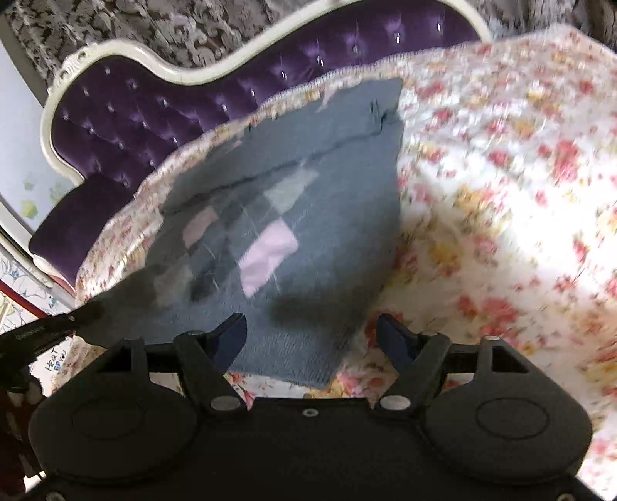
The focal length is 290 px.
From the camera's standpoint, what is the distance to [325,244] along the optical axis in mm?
213

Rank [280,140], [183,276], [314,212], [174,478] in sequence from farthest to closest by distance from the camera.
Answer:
[280,140] → [183,276] → [314,212] → [174,478]

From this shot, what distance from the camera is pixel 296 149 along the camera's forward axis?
0.359 m

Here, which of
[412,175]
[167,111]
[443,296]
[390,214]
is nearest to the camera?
[443,296]

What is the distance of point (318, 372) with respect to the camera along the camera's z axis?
0.152m

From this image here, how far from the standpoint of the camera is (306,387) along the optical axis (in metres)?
0.151

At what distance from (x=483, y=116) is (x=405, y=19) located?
0.375 metres

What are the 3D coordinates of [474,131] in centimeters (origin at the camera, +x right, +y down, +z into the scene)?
(16.7, -12.7, 24.4)

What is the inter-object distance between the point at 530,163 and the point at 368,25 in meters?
0.479

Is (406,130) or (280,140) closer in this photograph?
(406,130)

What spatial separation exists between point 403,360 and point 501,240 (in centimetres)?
13.4

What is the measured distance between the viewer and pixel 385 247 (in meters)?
0.183

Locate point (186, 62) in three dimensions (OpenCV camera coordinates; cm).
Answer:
(-34.3, -52.7, 60.6)

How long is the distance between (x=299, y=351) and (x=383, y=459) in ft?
0.418

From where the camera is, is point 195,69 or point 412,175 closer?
point 412,175

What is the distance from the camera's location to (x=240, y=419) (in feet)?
0.173

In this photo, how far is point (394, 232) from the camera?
0.614 ft

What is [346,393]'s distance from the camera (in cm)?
13.6

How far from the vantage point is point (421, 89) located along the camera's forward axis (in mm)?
343

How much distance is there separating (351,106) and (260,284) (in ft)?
1.000

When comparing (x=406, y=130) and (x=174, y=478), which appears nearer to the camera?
(x=174, y=478)

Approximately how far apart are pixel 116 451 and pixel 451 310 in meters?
0.146

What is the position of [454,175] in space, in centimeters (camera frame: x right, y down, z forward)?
(12.4, -6.9, 22.2)
